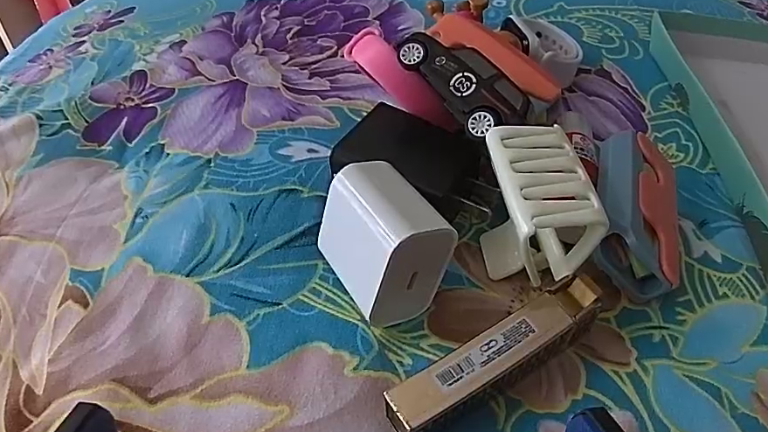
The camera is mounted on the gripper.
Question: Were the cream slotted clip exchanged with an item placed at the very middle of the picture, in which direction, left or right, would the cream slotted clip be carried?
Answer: left

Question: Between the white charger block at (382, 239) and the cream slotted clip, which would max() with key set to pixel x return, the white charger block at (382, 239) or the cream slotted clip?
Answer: the cream slotted clip

